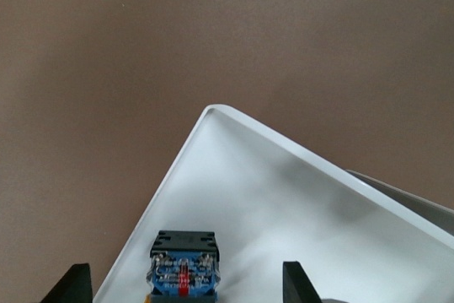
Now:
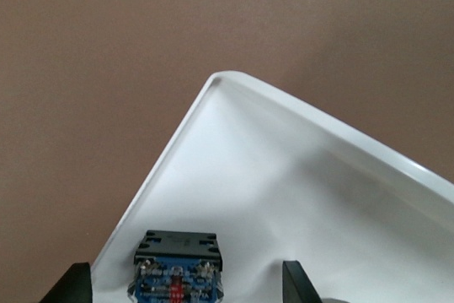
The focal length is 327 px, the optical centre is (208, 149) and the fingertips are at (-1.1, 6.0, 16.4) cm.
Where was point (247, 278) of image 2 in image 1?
[240, 264]
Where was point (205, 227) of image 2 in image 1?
[206, 226]
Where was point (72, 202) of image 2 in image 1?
[91, 204]
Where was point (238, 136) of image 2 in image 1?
[228, 154]
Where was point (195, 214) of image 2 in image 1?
[197, 215]
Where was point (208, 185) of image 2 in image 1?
[206, 192]
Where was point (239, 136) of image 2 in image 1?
[229, 154]
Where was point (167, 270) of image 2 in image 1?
[176, 261]
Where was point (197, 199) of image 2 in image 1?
[198, 203]
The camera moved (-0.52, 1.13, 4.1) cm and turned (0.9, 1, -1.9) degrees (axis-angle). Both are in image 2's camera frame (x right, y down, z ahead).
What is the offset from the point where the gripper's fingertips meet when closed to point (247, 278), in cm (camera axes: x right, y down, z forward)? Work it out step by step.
Same point in image 1: (240, 264)
Lens distortion: small
Without the rotation = (240, 264) rotated by (-0.9, -1, 1.9) degrees = (230, 271)
Shift in x = 230 - 247 = -17 px
Pixels from centre = 230 - 208 = 22 px
Depth = (focal length * move right - pixels from centre * move ahead) / shift = (327 * (-0.52) - 22 * 4.1) / (-17) = (-170.04 - 90.2) / (-17) = -260.24 / (-17) = 15.3 cm
Right of the camera = (x - centre x) * depth / focal length = (247 - 208) * 15.3 / 327 = 1.8 cm
Down from the camera = (y - centre y) * depth / focal length = (278 - 149) * 15.3 / 327 = 6.0 cm
Offset = (right, down, depth) - fingertips = (1.8, 6.0, 15.3) - (-1.1, 6.0, 16.4) = (2.9, 0.0, -1.1) cm
Between the fingers? maybe
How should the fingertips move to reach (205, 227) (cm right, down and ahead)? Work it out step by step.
Same point in image 1: (206, 226)
Lens distortion: small
Without the rotation = (206, 226) rotated by (-0.9, -1, 1.9) degrees = (198, 231)
Shift in x = 198 - 205 = -7 px, too small to triangulate
Estimated depth: about 15.5 cm
Right of the camera = (x - centre x) * depth / focal length = (205 - 208) * 15.5 / 327 = -0.1 cm
Down from the camera = (y - centre y) * depth / focal length = (227 - 149) * 15.5 / 327 = 3.7 cm
Offset = (right, down, depth) - fingertips = (-0.1, 3.7, 15.5) - (-1.1, 6.0, 16.4) = (1.0, -2.3, -0.9) cm
Between the fingers? no
